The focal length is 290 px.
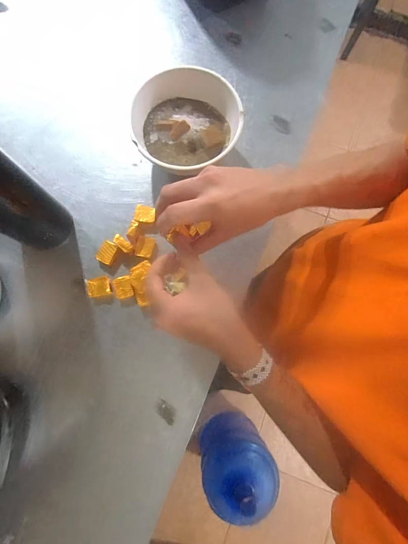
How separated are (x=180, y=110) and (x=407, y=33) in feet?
6.464

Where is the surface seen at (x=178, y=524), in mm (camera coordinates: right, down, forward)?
(-105, 1037, 1190)

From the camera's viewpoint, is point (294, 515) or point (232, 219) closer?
point (232, 219)

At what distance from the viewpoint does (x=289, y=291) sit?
0.451 meters

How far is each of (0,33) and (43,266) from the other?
40.4 cm

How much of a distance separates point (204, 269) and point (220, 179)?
9.4cm

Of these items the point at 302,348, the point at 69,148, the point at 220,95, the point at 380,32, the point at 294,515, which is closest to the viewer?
the point at 302,348

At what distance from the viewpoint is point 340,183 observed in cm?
33.3

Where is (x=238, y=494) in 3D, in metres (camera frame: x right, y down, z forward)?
(0.105, 0.682, 0.892)

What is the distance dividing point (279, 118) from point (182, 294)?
0.346 m

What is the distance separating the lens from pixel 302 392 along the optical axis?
0.316 m

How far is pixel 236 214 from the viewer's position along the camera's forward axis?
0.277 meters

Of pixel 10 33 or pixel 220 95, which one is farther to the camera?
pixel 10 33

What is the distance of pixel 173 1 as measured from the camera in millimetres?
493

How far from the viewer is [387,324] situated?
0.827 ft

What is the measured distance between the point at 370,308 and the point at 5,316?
49.5 cm

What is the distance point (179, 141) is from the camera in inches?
16.09

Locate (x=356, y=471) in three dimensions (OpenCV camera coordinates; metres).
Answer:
(0.145, 0.189, 0.278)

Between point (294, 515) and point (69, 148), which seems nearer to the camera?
point (69, 148)

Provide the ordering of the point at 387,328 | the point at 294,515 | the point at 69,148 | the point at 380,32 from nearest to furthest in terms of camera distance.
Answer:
the point at 387,328
the point at 69,148
the point at 294,515
the point at 380,32

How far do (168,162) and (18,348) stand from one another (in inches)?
14.14

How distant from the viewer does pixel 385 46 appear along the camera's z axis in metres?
1.542

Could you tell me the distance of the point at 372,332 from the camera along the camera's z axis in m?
0.266
